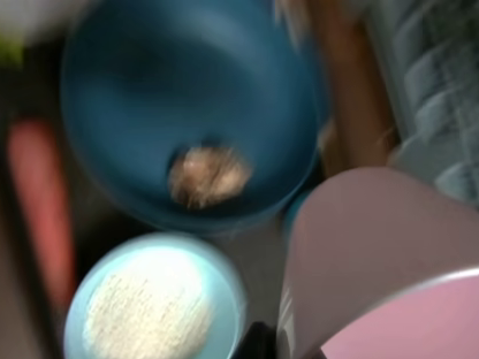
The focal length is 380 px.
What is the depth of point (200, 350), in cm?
30.2
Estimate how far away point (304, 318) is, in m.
0.077
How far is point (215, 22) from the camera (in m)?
0.321
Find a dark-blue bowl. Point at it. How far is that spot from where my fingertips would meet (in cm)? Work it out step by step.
Where the fingertips would meet: pixel (274, 339), depth: about 9.5 cm
Dark-blue bowl: pixel (189, 75), depth: about 32.5 cm
Ahead = object depth - fingertip depth = 32.5 - 9.5 = 23.0 cm
Right of the fingertips: about -7.6 cm
Down from the fingertips: about -14.9 cm
Distance = sqrt(ahead^2 + right^2 + down^2) = sqrt(23.0^2 + (-7.6)^2 + (-14.9)^2) = 28.4 cm
